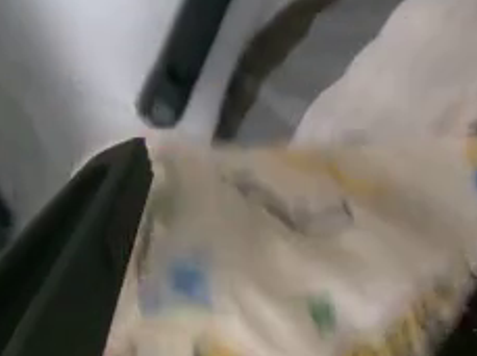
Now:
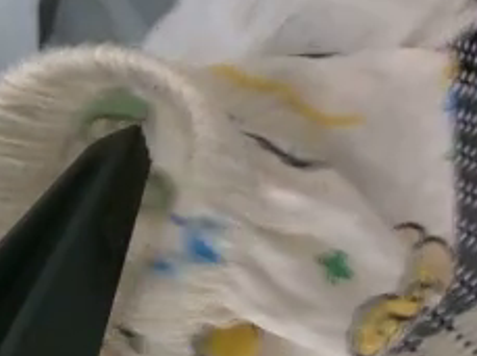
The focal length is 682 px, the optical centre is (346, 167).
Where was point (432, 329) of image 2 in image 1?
out of view
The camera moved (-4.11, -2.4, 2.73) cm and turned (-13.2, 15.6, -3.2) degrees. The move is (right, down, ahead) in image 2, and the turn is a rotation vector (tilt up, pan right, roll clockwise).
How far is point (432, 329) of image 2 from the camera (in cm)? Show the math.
In image 1: out of view, so can't triangulate
Estimated depth ~ 45.7 cm
